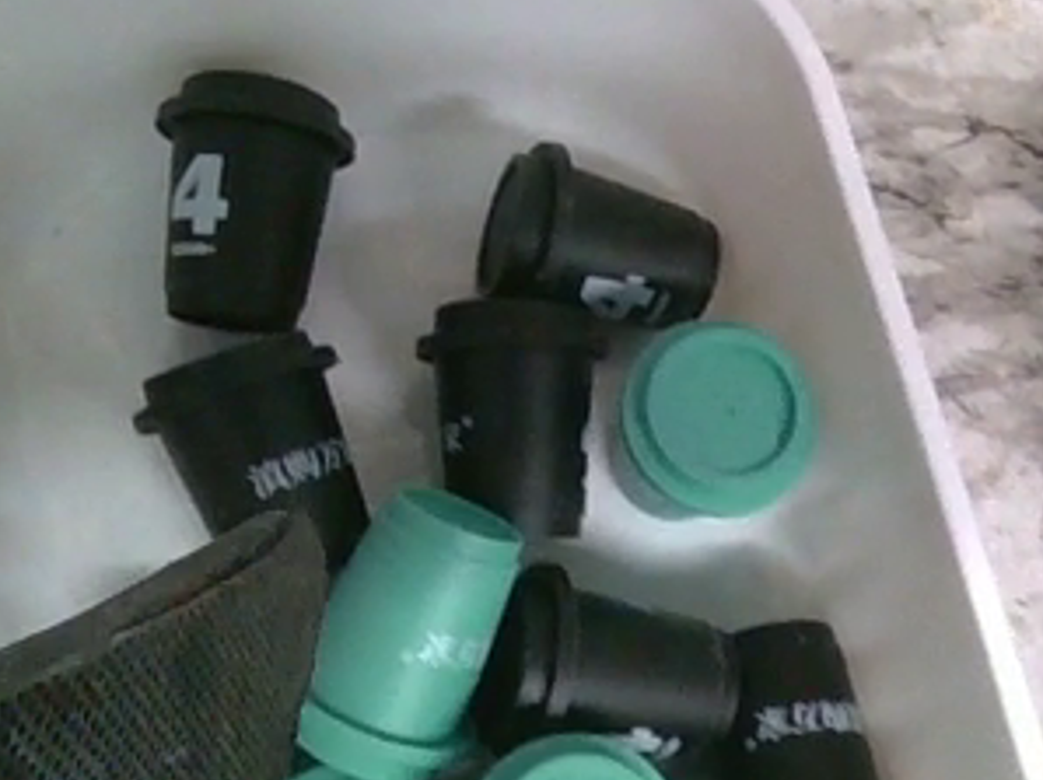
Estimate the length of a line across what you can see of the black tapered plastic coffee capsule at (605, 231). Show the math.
Real size ≈ 2.5 cm
Edge pixels: (589, 308), (616, 182)
Size in the image = √((616 − 589)² + (308 − 182)²) = 129 px
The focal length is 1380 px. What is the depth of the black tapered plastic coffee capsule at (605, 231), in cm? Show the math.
Depth = focal length × real size ÷ size in the image = 1380 × 2.5 ÷ 129 = 26.7 cm
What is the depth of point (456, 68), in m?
0.280
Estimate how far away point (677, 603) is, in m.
0.274
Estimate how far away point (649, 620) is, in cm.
24.7
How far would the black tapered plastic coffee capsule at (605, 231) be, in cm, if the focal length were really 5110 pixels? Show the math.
Depth = focal length × real size ÷ size in the image = 5110 × 2.5 ÷ 129 = 99.0 cm
